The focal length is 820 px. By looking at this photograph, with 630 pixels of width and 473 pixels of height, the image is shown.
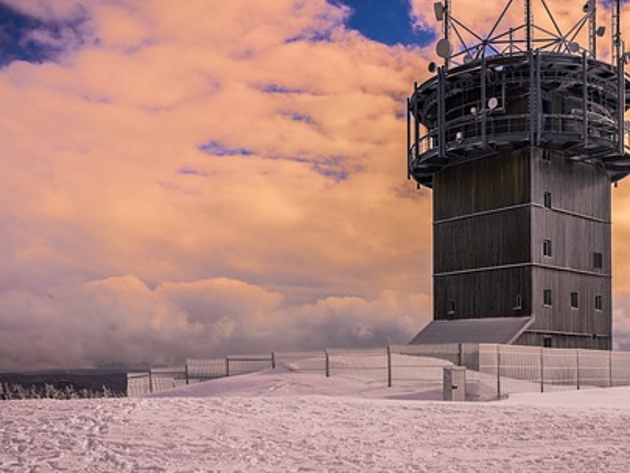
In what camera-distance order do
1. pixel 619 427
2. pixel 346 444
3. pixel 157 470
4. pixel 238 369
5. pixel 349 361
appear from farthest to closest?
pixel 238 369
pixel 349 361
pixel 619 427
pixel 346 444
pixel 157 470

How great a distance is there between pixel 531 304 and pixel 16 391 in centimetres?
2462

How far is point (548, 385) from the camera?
3438cm

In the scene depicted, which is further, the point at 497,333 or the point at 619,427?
the point at 497,333

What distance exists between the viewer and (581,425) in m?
18.4

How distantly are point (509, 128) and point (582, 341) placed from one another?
40.5ft

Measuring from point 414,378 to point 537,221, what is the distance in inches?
582

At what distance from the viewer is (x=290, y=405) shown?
2005 centimetres

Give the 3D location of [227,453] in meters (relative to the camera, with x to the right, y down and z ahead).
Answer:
(-1.47, 3.68, 14.04)

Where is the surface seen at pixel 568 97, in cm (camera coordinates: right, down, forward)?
(1433, -787, 4519)

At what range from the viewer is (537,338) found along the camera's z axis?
136ft

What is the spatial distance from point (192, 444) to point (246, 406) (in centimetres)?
463

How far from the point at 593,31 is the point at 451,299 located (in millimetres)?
18080

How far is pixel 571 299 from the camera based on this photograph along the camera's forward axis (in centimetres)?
4360

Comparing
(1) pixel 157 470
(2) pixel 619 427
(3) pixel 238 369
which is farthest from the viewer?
(3) pixel 238 369

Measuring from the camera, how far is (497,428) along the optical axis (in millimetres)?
17770

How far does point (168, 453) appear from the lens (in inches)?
547

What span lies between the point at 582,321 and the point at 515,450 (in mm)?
31063

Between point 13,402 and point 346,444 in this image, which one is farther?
point 13,402

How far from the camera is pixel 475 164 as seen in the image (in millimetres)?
45928

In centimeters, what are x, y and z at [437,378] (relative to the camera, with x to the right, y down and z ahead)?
(495, 572, 3266)

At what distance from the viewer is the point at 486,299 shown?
44.1 m

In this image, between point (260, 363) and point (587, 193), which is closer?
point (260, 363)
